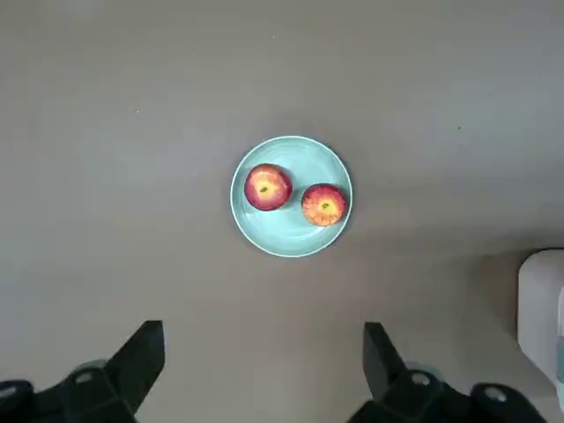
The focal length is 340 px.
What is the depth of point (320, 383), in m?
0.62
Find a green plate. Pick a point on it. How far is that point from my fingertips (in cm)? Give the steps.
Where the fingertips would meet: pixel (265, 327), depth ≈ 15.6 cm
Green plate: pixel (292, 243), depth ≈ 58.2 cm
Forward = object depth − fingertip depth = 58.2 − 15.6 = 42.6 cm
Right of the fingertips ≈ 2.3 cm
Down from the fingertips ≈ -0.4 cm
Straight-line distance = √(forward² + right² + down²) = √(42.6² + 2.3² + (-0.4)²) = 42.7 cm
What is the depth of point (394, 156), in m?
0.57
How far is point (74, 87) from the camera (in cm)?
58.3
